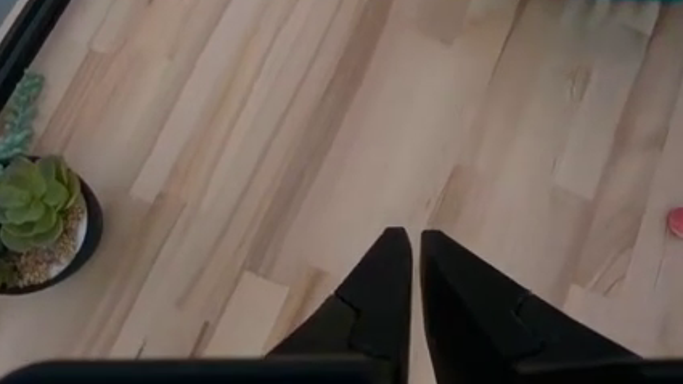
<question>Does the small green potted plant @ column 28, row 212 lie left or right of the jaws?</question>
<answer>Left.</answer>
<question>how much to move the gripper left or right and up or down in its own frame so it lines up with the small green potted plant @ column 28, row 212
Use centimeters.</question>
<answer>24.9 cm left / 9.8 cm down.</answer>
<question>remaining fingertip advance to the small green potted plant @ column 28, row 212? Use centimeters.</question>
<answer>Around 23.2 cm.</answer>
